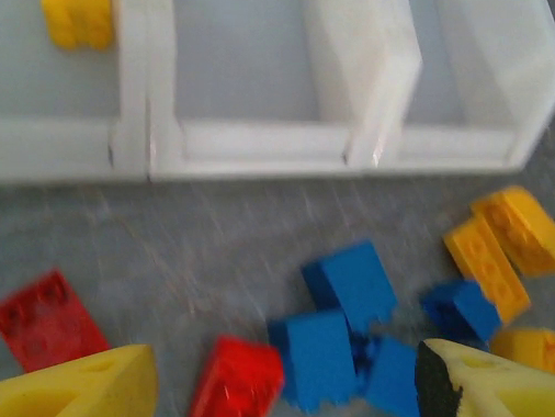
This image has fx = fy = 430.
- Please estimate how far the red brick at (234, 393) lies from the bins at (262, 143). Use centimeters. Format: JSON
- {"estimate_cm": 12.0}
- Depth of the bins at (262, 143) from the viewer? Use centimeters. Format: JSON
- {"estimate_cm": 21.7}
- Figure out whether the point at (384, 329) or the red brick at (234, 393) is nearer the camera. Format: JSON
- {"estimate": "red brick at (234, 393)"}
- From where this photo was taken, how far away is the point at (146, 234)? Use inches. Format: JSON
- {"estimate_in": 8.9}
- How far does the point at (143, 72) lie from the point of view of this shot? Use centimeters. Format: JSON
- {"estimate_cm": 17.4}
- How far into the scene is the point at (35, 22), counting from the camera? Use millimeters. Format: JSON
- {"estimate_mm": 233}
